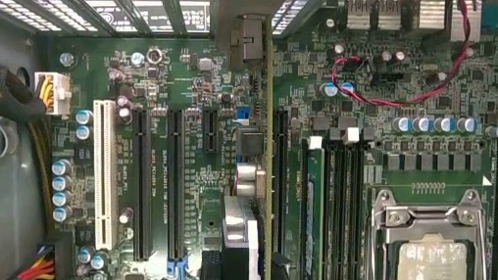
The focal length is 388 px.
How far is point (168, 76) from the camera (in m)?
0.231
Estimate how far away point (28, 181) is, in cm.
21.7
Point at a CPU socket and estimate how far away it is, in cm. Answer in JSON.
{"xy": [432, 270], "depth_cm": 23.6}
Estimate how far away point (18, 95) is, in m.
0.186
